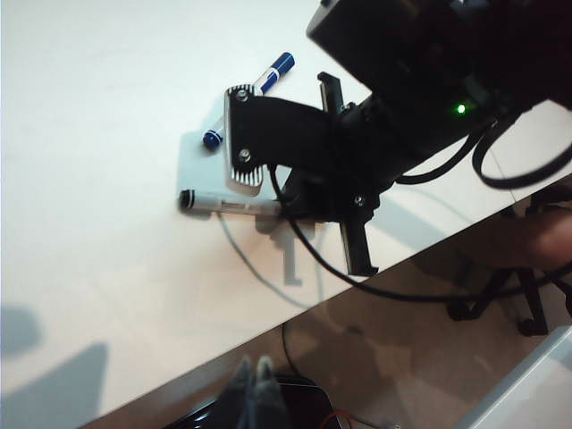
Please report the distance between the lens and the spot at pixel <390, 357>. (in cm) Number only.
134.8
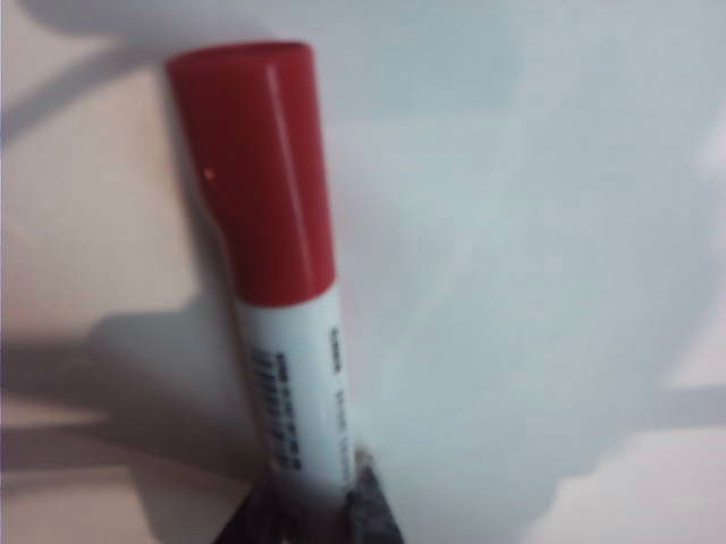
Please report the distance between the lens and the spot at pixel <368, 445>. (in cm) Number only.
10.2
